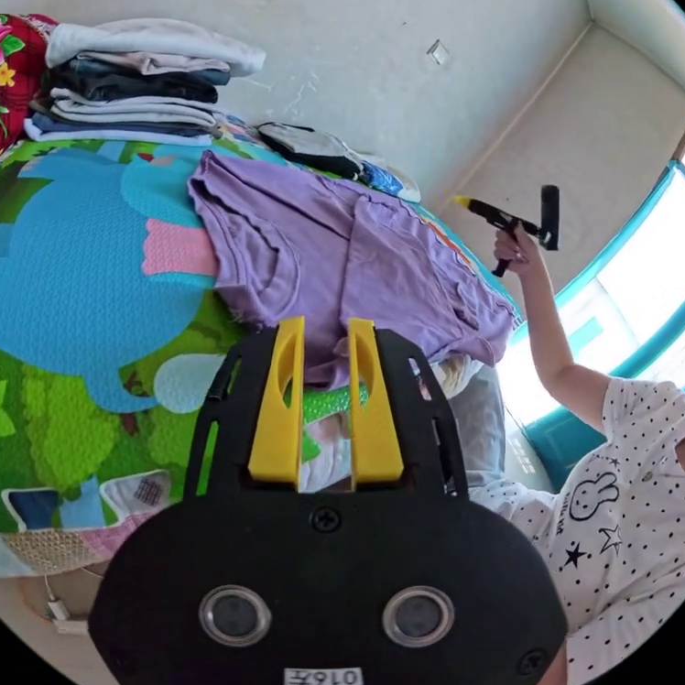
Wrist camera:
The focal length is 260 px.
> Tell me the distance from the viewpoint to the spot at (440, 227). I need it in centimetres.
~107.1 cm
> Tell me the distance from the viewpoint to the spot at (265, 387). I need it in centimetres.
~8.5 cm
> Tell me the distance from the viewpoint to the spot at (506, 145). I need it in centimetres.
~147.0 cm
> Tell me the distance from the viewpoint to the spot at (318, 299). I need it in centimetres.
~32.7 cm
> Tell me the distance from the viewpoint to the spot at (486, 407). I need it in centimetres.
~68.9 cm
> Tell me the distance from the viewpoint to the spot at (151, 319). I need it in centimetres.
~19.8 cm
